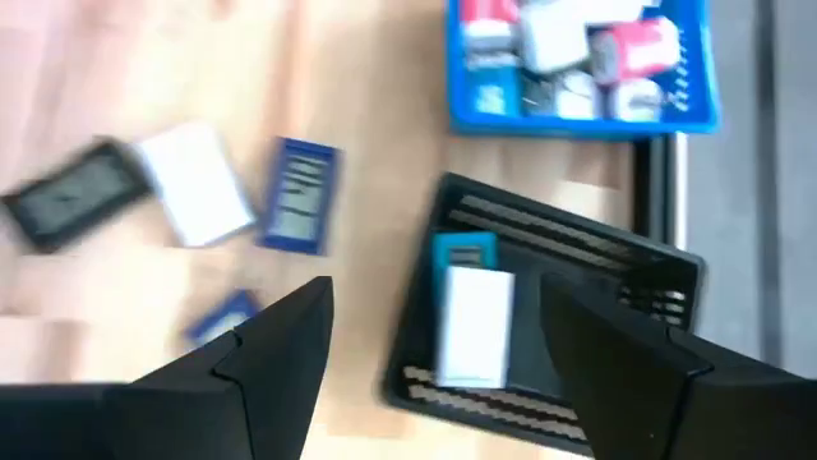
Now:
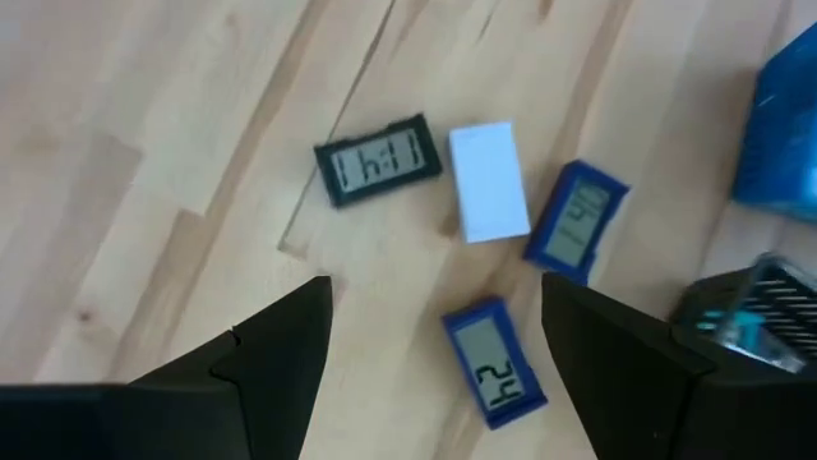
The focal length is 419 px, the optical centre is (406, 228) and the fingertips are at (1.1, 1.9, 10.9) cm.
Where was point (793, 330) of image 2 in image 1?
[520, 236]
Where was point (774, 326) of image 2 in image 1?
[505, 234]
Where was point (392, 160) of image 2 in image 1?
[95, 189]
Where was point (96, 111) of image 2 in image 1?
out of view
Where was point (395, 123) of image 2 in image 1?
[87, 153]
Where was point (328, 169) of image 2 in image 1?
[24, 215]
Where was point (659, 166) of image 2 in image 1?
[374, 123]
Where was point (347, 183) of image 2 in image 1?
[52, 223]
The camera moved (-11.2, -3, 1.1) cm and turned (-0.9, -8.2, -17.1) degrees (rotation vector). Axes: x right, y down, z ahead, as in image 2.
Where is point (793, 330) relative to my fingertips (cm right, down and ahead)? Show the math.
Match in image 1: (520, 236)
Lens distortion: small
Corrected for the turn = (520, 236) rotated by (0.9, 8.2, 17.1) degrees = (580, 274)
Disparity in x = 580 - 793 = -213 px
Pixels from centre = 580 - 406 = 174 px
Depth = (focal length · move right - pixels from centre · move ahead) / disparity = (419 · (-11.2) - 174 · 1.1) / (-213) = (-4692.8 - 191.4) / (-213) = -4884.2 / (-213) = 22.9 cm
Right of the camera ≈ 21.5 cm
Down from the camera ≈ 5.6 cm
Offset = (right, down, depth) - fingertips = (21.5, 5.6, 22.9) - (1.1, 1.9, 10.9) = (20.4, 3.7, 12.0) cm
Between the fingers? no
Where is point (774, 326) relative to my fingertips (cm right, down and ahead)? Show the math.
Match in image 1: (505, 234)
Lens distortion: small
Corrected for the turn = (505, 234) rotated by (0.9, 8.2, 17.1) degrees = (564, 267)
Disparity in x = 564 - 774 = -210 px
Pixels from centre = 564 - 406 = 158 px
Depth = (focal length · move right - pixels from centre · move ahead) / disparity = (419 · (-11.2) - 158 · 1.1) / (-210) = (-4692.8 - 173.8) / (-210) = -4866.6 / (-210) = 23.2 cm
Right of the camera ≈ 20.7 cm
Down from the camera ≈ 5.5 cm
Offset = (right, down, depth) - fingertips = (20.7, 5.5, 23.2) - (1.1, 1.9, 10.9) = (19.6, 3.6, 12.3) cm
Between the fingers? no
